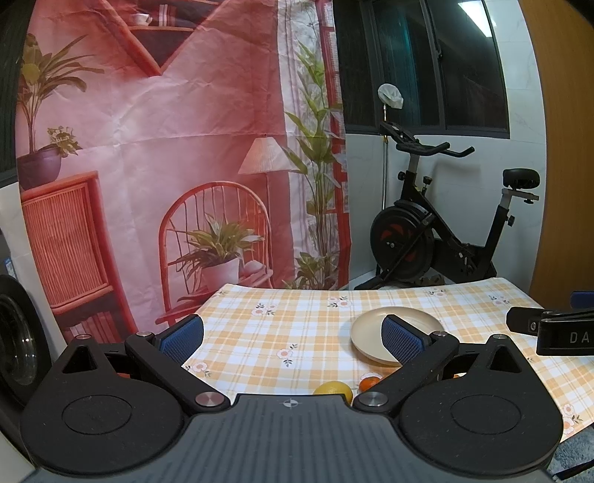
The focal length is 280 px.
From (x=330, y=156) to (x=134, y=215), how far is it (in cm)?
83.9

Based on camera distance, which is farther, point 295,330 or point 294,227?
point 294,227

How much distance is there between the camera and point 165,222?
69.2cm

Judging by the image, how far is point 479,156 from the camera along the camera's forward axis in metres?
1.273

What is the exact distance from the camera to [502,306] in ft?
1.814

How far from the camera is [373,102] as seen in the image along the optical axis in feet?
6.002

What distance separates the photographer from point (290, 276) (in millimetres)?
1107

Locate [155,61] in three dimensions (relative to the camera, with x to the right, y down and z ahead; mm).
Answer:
(-365, -512, 549)

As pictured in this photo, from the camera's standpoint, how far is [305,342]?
550 mm

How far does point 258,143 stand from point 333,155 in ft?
1.368

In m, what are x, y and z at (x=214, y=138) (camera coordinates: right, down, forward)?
(-0.226, -0.331, 0.745)

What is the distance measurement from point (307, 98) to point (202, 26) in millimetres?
514

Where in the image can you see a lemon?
(333, 388)

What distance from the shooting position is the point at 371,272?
6.381 feet

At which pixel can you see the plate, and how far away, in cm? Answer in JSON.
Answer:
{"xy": [371, 334], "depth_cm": 54.0}

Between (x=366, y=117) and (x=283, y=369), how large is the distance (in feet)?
6.340

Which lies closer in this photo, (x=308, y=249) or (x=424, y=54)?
(x=308, y=249)

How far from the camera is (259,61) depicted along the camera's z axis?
78.7cm

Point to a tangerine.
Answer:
[369,383]

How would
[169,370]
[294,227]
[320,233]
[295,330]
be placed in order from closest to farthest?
[169,370] < [295,330] < [294,227] < [320,233]
